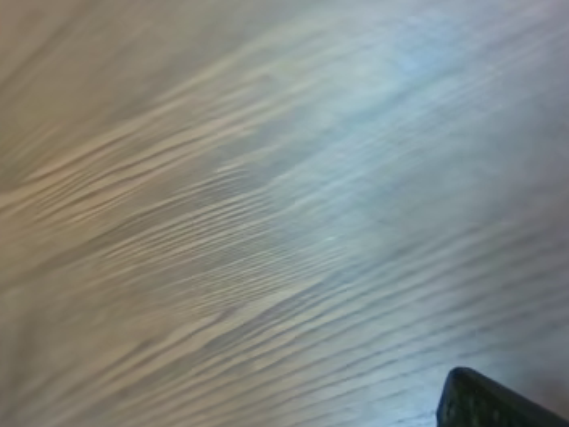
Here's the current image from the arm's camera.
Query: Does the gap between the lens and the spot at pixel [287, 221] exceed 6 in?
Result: Yes.
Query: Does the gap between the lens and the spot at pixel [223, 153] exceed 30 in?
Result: No.
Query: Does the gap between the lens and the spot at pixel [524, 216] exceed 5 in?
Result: Yes.
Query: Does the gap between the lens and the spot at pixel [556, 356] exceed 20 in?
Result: No.
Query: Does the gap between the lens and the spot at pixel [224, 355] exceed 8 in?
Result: Yes.
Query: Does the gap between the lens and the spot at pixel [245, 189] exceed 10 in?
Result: Yes.
